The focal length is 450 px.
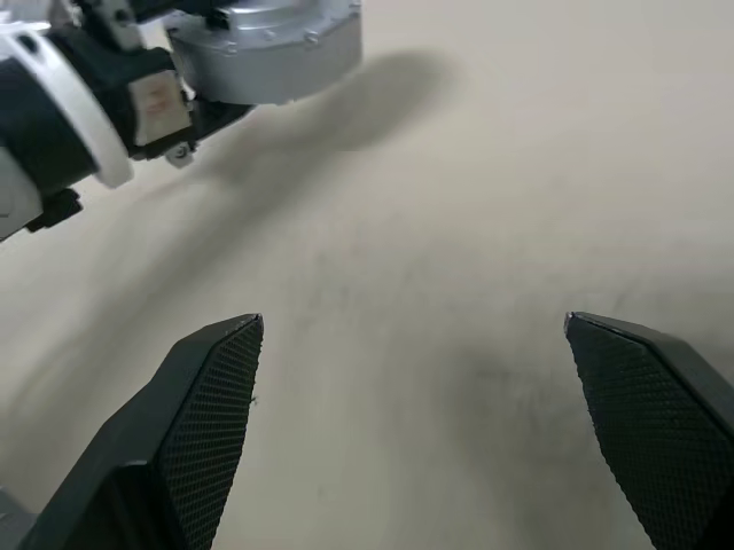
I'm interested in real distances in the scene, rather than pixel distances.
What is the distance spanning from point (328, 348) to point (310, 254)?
55 millimetres

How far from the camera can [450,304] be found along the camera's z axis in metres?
0.173

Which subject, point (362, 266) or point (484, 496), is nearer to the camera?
point (484, 496)

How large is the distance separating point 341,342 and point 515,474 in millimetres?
79

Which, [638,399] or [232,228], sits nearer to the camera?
[638,399]

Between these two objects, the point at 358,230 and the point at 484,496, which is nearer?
the point at 484,496

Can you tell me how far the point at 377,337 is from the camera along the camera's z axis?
6.91 inches

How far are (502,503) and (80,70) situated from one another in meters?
0.208

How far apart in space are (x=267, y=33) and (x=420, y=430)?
166mm

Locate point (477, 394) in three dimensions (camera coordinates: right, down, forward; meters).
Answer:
(0.038, 0.039, 0.150)

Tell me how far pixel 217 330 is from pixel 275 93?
0.150 metres

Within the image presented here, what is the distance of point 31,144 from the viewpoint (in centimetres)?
16.3

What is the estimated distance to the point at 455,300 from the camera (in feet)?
0.566

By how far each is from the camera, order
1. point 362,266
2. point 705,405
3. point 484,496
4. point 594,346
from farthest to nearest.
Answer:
point 362,266, point 484,496, point 594,346, point 705,405

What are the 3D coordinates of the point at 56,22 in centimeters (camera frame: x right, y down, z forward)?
(-11.7, -9.7, 17.2)

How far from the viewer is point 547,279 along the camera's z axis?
164mm

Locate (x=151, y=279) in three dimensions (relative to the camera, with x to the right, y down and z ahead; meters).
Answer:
(-0.118, 0.002, 0.253)

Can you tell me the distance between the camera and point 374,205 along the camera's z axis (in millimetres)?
222

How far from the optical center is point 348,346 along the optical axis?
0.582 ft

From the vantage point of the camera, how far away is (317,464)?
151 millimetres

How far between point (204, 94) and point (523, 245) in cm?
15.9

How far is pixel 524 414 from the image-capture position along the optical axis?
141 millimetres

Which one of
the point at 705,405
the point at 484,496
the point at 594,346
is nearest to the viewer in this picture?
the point at 705,405
